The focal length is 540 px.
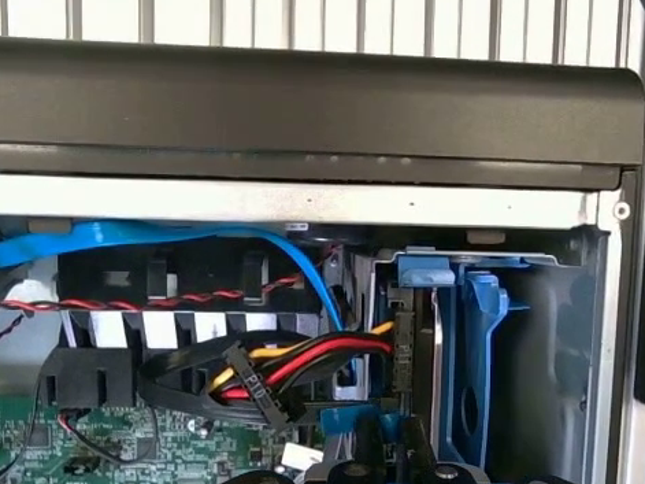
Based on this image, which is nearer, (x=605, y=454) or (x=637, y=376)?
(x=605, y=454)

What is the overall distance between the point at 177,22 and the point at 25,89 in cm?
19.2

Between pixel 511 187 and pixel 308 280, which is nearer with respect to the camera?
pixel 511 187

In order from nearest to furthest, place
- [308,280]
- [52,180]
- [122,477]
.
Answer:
[52,180] < [308,280] < [122,477]

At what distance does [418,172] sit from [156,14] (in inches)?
9.21

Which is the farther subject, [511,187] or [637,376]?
[637,376]

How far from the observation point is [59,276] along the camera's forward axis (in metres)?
0.21

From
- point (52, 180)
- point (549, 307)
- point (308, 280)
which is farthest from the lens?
point (308, 280)

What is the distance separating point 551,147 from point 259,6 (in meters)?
0.23

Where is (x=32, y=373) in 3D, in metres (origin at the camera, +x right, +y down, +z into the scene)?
(-0.165, 0.075, 0.307)

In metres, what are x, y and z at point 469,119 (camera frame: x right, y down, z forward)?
(0.041, -0.034, 0.150)

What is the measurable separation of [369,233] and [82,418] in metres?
0.22

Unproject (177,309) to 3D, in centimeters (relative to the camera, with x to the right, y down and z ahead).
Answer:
(-5.7, 2.7, 21.5)

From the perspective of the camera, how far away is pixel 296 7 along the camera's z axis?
12.64 inches

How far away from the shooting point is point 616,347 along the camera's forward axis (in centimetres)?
15.5

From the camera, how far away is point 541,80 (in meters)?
0.15

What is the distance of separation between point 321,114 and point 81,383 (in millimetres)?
155

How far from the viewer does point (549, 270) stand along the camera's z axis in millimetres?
193

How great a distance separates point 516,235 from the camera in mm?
164

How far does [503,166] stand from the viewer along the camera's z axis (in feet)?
0.49

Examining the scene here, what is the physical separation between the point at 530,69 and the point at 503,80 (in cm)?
1.1

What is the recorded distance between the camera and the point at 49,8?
1.033 feet

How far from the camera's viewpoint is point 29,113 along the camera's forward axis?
14.6 centimetres
